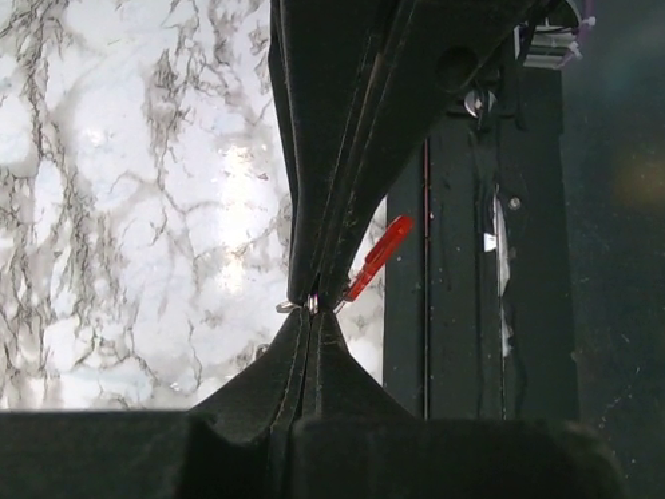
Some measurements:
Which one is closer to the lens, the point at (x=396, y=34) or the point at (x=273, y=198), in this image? the point at (x=396, y=34)
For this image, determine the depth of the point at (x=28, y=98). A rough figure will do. 18 in
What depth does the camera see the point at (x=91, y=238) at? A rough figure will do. 17 in
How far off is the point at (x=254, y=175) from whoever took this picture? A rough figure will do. 18 in
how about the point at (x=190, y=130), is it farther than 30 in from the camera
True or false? false
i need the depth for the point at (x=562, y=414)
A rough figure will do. 17 in
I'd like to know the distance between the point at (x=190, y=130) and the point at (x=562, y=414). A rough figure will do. 16 in
